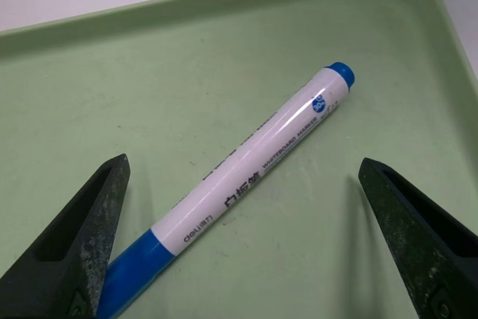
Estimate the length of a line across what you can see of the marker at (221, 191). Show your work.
Real span ≈ 1.5 cm
Endpoints: (207, 176), (233, 204)
Span in the image = √((233 - 207)² + (204 - 176)²) = 38 px
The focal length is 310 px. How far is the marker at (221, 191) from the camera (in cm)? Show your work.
Depth = focal length · real span / span in the image = 310 · 1.5 / 38 = 12.2 cm
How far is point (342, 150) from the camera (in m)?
0.136
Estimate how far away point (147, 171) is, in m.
0.140
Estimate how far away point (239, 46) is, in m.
0.152
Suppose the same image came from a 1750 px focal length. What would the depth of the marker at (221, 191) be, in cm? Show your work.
Depth = focal length · real span / span in the image = 1750 · 1.5 / 38 = 69.1 cm
